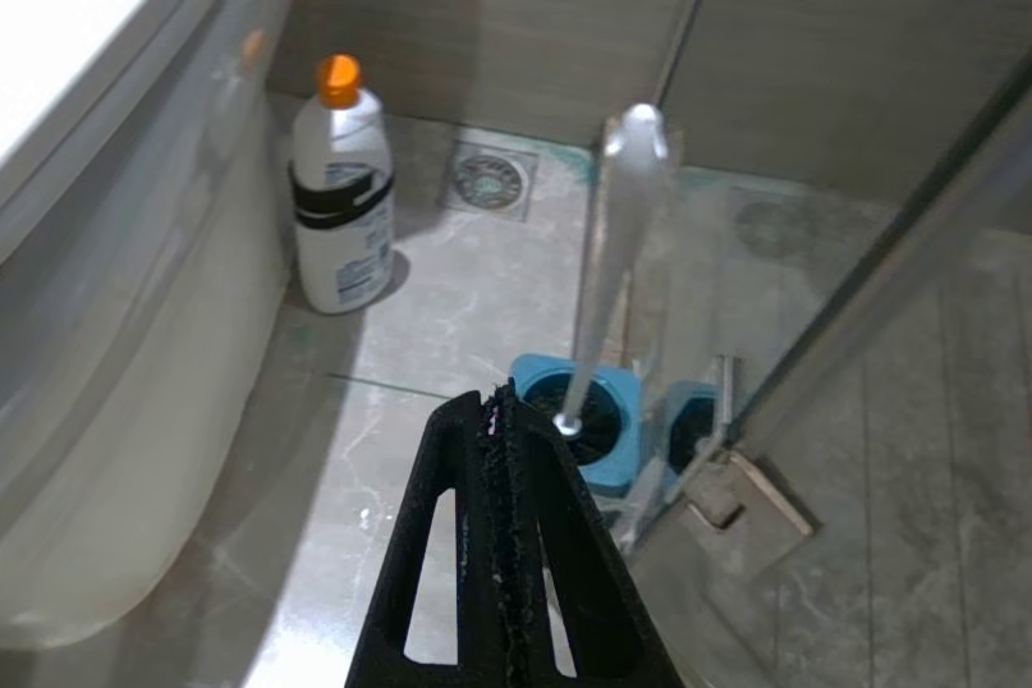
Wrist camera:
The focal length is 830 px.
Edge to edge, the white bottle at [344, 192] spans 9 cm.
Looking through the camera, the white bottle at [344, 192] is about 66 cm away.
